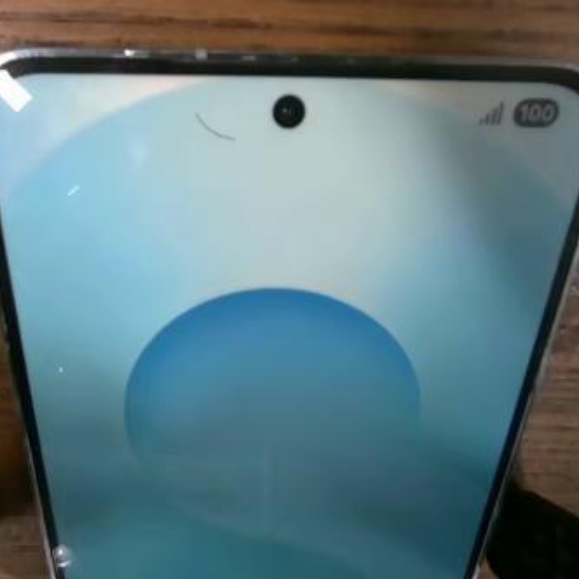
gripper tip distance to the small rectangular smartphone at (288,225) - 5.3 cm.
